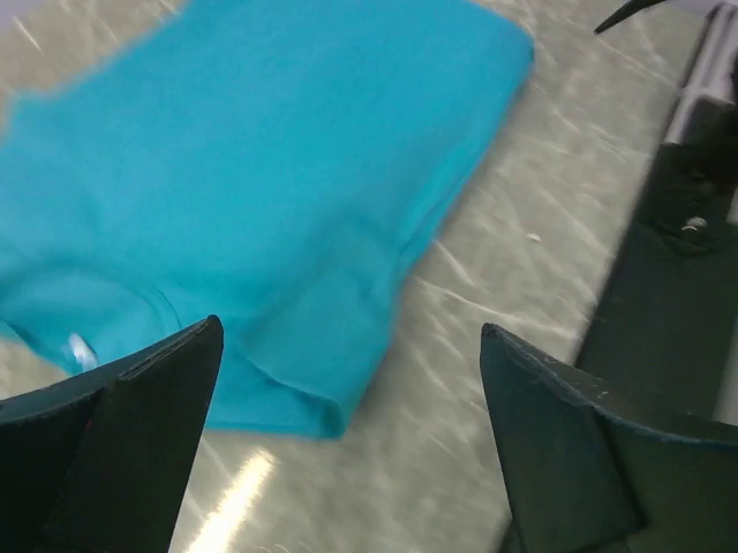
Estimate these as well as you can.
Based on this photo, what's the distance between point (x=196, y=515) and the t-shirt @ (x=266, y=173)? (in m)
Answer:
0.30 m
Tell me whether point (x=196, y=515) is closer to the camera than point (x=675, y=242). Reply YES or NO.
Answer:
YES
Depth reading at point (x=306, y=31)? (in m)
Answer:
0.53 m
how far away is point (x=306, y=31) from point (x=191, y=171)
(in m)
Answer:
0.23 m
